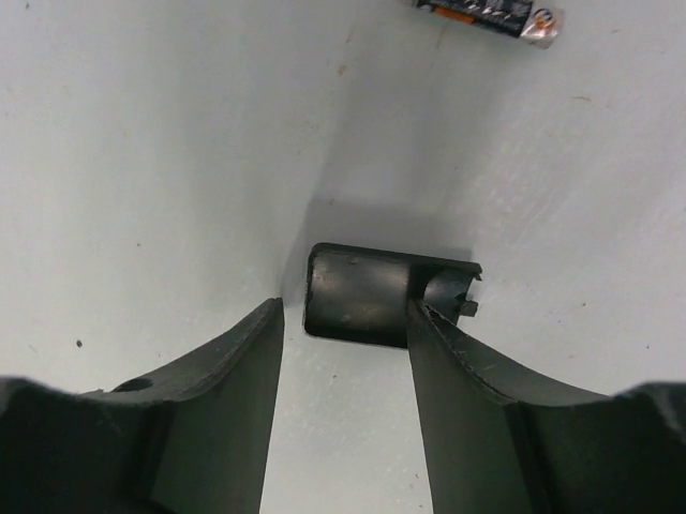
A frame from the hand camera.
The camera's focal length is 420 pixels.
- Tell me the distance from the camera to pixel (x=211, y=255). In centimeters, please.
- 14.8 cm
- As seen in the photo, which lies farther from the camera: pixel (x=354, y=418) or pixel (x=63, y=171)?
- Pixel (x=354, y=418)
- Along the viewing direction, how far away is pixel (x=308, y=160) (centimeters)?
- 13.2 cm
- Which is nearest the camera out of pixel (x=441, y=322) and pixel (x=325, y=237)?
- Pixel (x=441, y=322)
- What's the depth of pixel (x=329, y=395) in this frame (centimeters)?
- 17.2 cm
